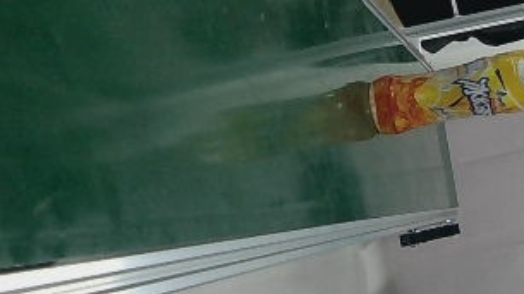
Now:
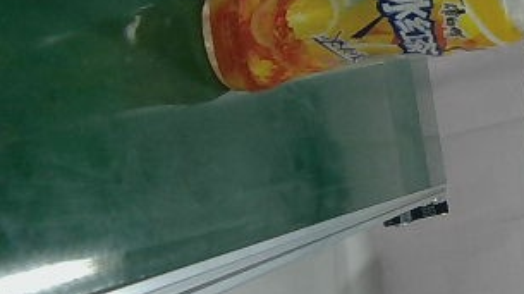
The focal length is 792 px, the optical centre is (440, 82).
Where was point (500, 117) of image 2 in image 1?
[506, 148]
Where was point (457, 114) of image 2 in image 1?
[466, 145]
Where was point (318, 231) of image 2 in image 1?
[361, 226]
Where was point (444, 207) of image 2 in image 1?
[456, 228]
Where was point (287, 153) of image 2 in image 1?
[339, 159]
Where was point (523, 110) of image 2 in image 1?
out of view
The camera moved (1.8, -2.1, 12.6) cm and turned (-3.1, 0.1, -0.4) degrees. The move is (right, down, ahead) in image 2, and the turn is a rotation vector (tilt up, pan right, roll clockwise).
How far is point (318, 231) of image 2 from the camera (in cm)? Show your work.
Same point in image 1: (361, 226)
Lens distortion: small
Corrected for the turn = (361, 226) rotated by (3.1, -0.1, 0.4) degrees = (359, 182)
Shift in y = 182 - 231 = -49 px
Pixels from centre = 182 - 82 = 100 px
Depth = (focal length · move down - pixels from centre · move ahead) / shift = (792 · (-2.1) - 100 · 12.6) / (-49) = (-1663.2 - 1260) / (-49) = -2923.2 / (-49) = 59.7 cm
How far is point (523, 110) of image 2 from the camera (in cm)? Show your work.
Same point in image 1: out of view, so can't triangulate
Depth by eye ≈ 167.7 cm
